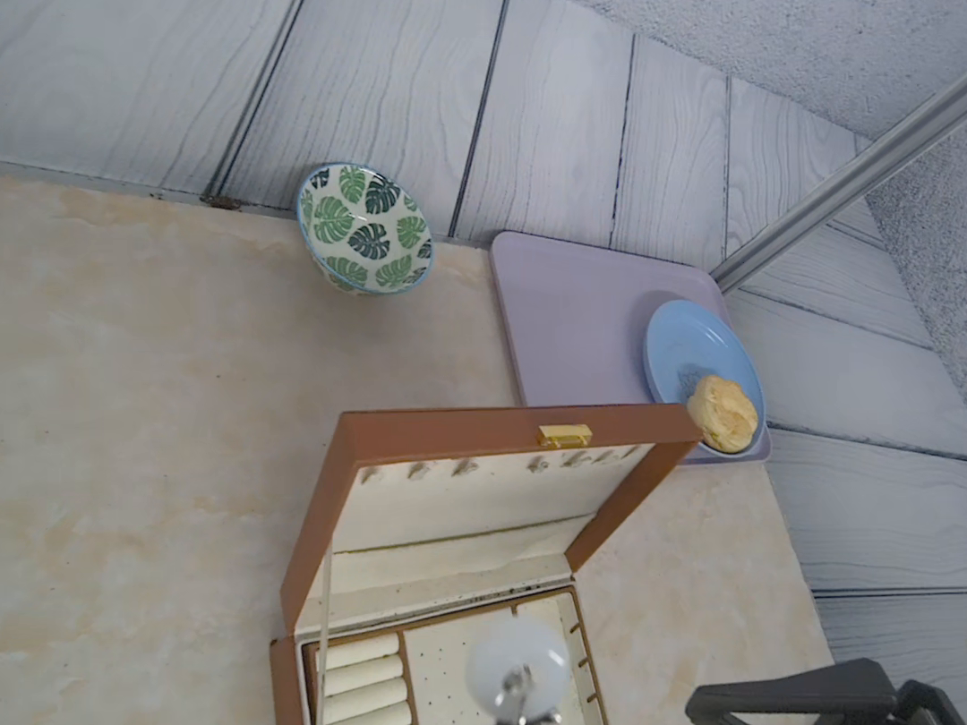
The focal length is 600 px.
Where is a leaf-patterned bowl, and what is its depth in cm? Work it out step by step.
Pixel: (360, 219)
Opposite edges: (309, 248), (420, 207)
Size in pixels = sqrt((420 - 309)**2 + (248 - 207)**2) = 118 px
Actual size ~ 11.0 cm
Depth = focal length * actual size / size in pixels = 600 * 11.0 / 118 = 55.9 cm
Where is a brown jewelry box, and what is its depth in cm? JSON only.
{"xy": [461, 506], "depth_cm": 37.1}
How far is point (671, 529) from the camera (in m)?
0.65
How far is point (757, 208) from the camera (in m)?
0.77
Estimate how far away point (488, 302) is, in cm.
63.2
